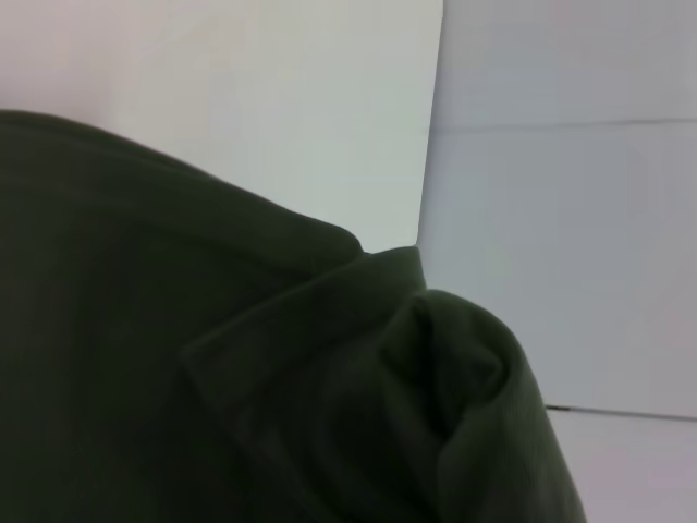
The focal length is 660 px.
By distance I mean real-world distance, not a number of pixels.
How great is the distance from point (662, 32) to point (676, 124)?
13.2 centimetres

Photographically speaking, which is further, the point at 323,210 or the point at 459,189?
the point at 459,189

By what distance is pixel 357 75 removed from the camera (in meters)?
0.60

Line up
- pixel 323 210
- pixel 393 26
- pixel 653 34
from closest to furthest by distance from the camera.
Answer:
pixel 323 210 < pixel 393 26 < pixel 653 34

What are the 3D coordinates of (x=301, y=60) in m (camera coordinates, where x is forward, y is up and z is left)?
(0.469, 0.145, 0.028)

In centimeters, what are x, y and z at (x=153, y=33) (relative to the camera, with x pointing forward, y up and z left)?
(30.1, 10.4, 8.4)

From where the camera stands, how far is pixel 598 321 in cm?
78.4

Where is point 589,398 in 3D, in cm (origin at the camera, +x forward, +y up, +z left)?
(76.4, -15.2, -28.4)

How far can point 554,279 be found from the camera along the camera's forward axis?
0.81 meters

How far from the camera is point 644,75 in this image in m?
0.85

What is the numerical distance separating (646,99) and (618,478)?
461mm

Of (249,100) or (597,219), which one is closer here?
(249,100)

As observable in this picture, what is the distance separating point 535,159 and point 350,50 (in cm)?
38.1

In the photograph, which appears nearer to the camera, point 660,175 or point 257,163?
point 257,163

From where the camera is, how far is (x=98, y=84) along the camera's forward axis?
10.47 inches

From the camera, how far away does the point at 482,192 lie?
87.5cm

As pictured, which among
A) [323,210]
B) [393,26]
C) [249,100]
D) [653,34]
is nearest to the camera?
[249,100]

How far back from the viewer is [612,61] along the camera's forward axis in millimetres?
866

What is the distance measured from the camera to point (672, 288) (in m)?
0.77

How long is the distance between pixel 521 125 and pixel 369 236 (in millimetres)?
352

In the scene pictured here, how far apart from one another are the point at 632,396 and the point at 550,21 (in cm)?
50.6

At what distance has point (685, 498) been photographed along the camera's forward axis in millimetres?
707

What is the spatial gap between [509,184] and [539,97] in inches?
5.01
